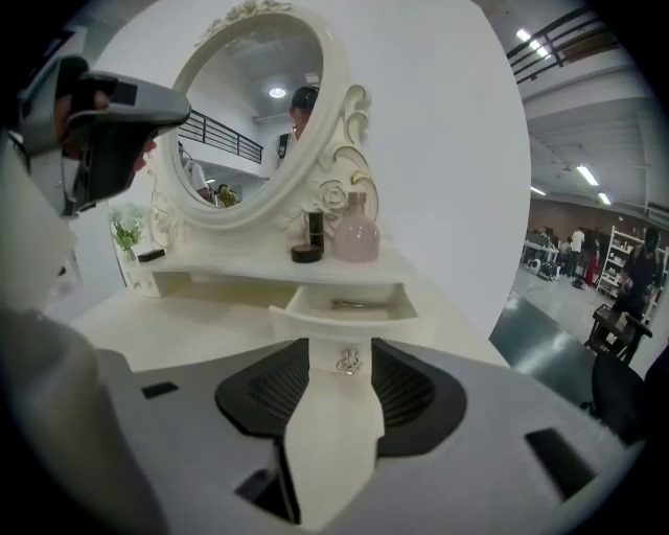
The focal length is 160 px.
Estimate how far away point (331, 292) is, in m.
0.236
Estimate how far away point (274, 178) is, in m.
0.262
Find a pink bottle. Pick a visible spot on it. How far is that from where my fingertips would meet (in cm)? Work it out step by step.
Where the fingertips would meet: at (326, 338), depth ≈ 10.7 cm
Pink bottle: at (356, 234), depth ≈ 23.2 cm
Forward = object depth - fingertip depth = 23.2 - 10.7 = 12.5 cm
Right of the fingertips ≈ 3.8 cm
Down from the fingertips ≈ -9.8 cm
Total distance = sqrt(forward^2 + right^2 + down^2) = sqrt(12.5^2 + 3.8^2 + (-9.8)^2) = 16.3 cm
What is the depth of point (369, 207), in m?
0.277
